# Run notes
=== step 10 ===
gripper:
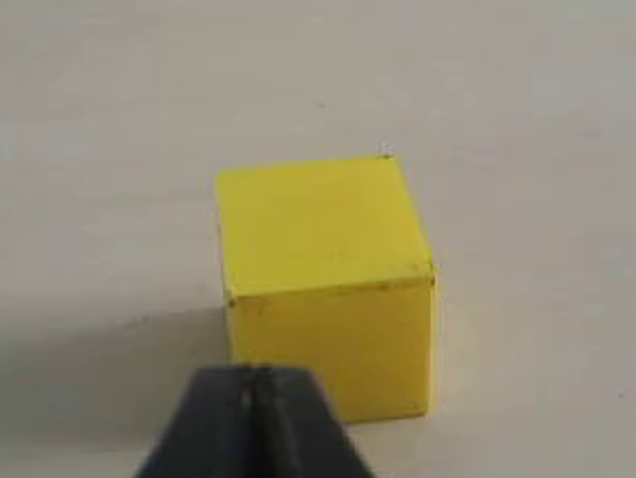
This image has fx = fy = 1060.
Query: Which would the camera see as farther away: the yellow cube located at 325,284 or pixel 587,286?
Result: pixel 587,286
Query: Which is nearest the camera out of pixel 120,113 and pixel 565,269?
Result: pixel 565,269
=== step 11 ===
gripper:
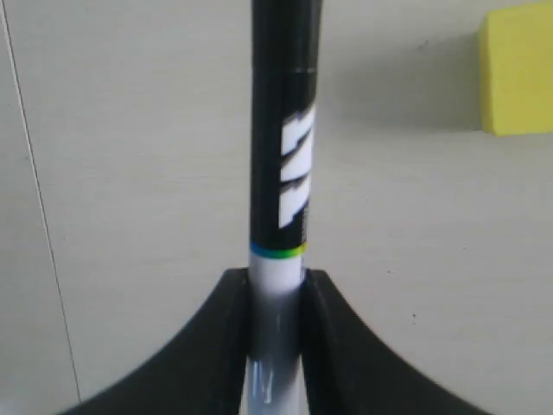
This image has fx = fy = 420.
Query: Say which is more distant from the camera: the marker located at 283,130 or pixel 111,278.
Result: pixel 111,278
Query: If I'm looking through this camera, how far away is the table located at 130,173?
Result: 368 millimeters
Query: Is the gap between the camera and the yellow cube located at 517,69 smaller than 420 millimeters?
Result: yes
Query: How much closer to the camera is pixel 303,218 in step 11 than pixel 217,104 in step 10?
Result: 385 millimeters
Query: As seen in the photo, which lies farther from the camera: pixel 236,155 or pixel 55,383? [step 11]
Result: pixel 55,383
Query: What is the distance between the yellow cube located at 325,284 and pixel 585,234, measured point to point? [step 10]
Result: 145 millimeters
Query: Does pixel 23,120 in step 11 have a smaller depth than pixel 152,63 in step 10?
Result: yes
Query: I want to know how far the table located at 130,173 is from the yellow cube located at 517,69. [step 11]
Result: 294 millimeters
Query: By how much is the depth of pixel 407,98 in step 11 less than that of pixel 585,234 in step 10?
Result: 129 millimeters
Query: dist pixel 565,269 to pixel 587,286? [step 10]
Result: 11 millimeters
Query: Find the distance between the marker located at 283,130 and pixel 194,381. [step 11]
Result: 51 millimeters
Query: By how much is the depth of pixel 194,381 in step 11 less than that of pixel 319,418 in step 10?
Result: 38 millimeters
